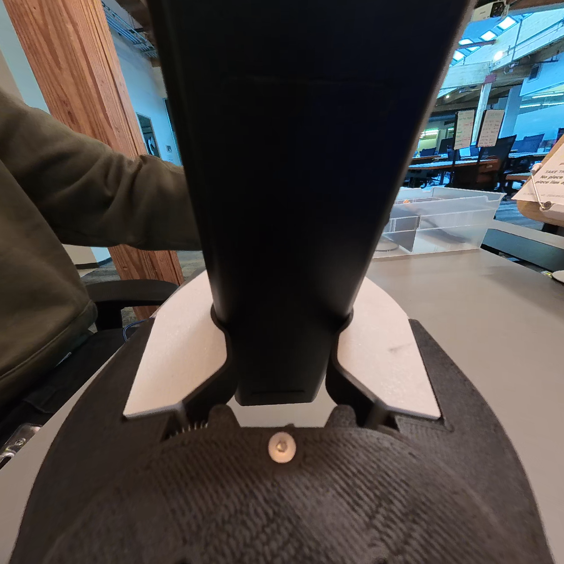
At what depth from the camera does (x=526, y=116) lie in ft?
15.47

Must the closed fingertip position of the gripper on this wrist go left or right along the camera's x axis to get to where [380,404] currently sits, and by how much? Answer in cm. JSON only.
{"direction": "right", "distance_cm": 2.6}

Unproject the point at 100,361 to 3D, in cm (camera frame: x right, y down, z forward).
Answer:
(-24.6, 10.8, 32.1)

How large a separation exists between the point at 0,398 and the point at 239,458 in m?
0.33

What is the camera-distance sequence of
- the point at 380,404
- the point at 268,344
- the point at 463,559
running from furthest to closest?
the point at 268,344
the point at 380,404
the point at 463,559

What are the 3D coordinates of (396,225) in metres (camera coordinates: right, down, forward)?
(0.210, -0.104, 0.434)

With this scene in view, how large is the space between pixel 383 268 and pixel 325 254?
1.297 ft

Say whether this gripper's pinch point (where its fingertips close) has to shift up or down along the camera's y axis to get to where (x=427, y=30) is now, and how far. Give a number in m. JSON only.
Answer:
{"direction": "up", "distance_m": 0.033}

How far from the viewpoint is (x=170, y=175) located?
365 mm

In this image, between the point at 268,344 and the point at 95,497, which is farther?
the point at 268,344

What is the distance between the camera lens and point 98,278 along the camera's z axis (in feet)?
8.36

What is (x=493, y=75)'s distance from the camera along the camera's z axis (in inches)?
189.34

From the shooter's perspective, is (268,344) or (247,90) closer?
(247,90)

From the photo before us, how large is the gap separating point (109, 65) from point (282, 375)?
1.09 meters

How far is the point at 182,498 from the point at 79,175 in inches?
17.58

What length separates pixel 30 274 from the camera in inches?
10.94

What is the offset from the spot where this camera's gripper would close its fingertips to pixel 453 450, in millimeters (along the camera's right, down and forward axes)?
(38, 46, -91)

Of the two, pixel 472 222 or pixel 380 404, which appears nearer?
pixel 380 404

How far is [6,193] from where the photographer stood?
0.28 metres

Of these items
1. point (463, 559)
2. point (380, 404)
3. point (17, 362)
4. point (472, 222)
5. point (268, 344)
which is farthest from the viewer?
point (472, 222)

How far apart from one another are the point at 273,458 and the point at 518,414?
0.22m

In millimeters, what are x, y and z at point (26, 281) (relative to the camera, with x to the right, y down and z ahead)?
(-296, -1, 274)

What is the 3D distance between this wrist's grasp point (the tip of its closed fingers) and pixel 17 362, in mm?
312

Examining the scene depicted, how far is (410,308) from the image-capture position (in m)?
0.30

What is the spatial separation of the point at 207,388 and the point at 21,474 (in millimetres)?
215

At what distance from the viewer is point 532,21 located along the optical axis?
4.29 m

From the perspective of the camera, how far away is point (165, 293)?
45.7cm
